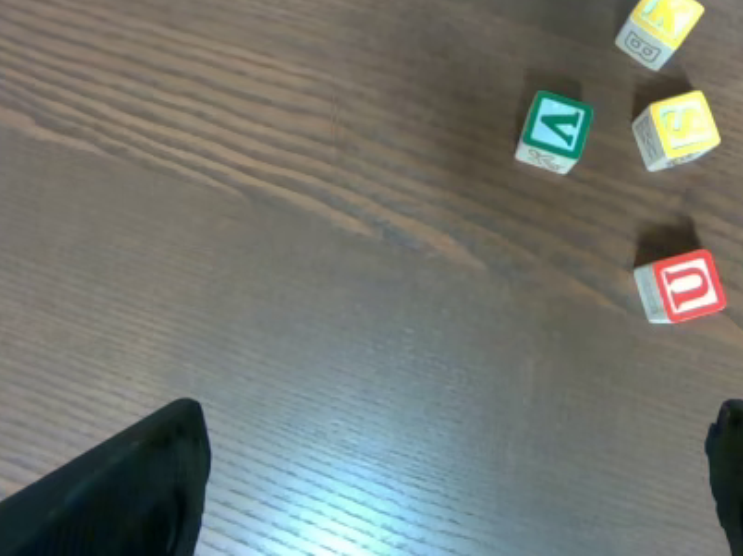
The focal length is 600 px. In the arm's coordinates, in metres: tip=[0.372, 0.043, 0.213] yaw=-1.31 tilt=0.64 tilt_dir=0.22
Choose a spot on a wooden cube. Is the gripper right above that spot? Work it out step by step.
Wooden cube: pixel (681, 290)
Going straight down, the gripper lands at: (434, 366)
Error right in the picture: about 0.118 m
Error up in the picture: about 0.038 m
Picture right, in the arm's axes = (cos(yaw), sin(yaw)) = (cos(-1.31), sin(-1.31)) = (0.258, -0.966)
Picture up, in the arm's axes = (-sin(yaw), cos(yaw)) = (0.966, 0.258)
Move = error right * picture right + error up * picture up = 0.118 * (0.258, -0.966) + 0.038 * (0.966, 0.258) = (0.067, -0.104) m
Goal = tip + move = (0.372, 0.043) + (0.067, -0.104) = (0.439, -0.061) m
Distance to move = sqrt(0.067^2 + (-0.104)^2) = 0.124 m
Lined up (within 0.02 m)? 0.124 >= 0.02, so no
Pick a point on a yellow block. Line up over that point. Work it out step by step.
Yellow block: pixel (668, 12)
Going straight down, the gripper lands at: (434, 366)
Error right in the picture: about 0.118 m
Error up in the picture: about 0.183 m
Picture right, in the arm's axes = (cos(yaw), sin(yaw)) = (cos(-1.31), sin(-1.31)) = (0.258, -0.966)
Picture up, in the arm's axes = (-sin(yaw), cos(yaw)) = (0.966, 0.258)
Move = error right * picture right + error up * picture up = 0.118 * (0.258, -0.966) + 0.183 * (0.966, 0.258) = (0.207, -0.067) m
Goal = tip + move = (0.372, 0.043) + (0.207, -0.067) = (0.579, -0.024) m
Distance to move = sqrt(0.207^2 + (-0.067)^2) = 0.218 m
Lined up before moving (within 0.02 m)? 0.218 >= 0.02, so no
